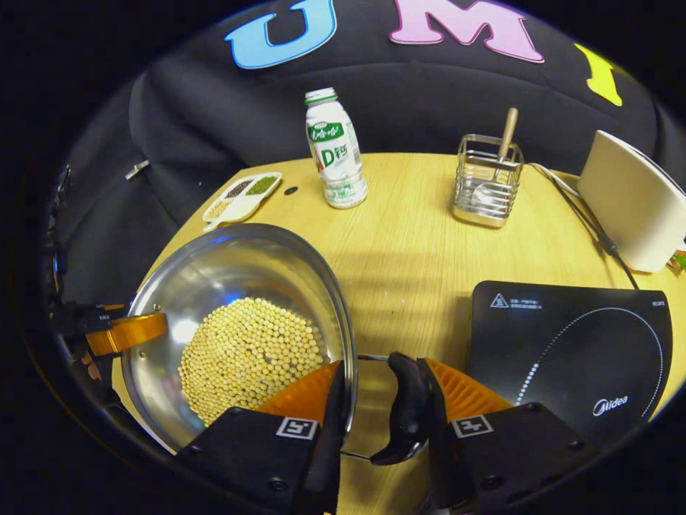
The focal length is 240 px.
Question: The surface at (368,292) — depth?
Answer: 23.9 centimetres.

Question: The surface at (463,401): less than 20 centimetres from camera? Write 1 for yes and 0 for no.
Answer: 1

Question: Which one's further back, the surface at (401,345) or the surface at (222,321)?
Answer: The surface at (222,321).

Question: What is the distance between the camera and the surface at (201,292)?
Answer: 23.8 centimetres.

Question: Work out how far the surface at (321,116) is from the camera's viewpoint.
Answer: 23.5 centimetres.

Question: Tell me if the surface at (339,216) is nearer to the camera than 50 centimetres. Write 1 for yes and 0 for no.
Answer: 1

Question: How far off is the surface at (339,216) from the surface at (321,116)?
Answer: 16.6 centimetres.

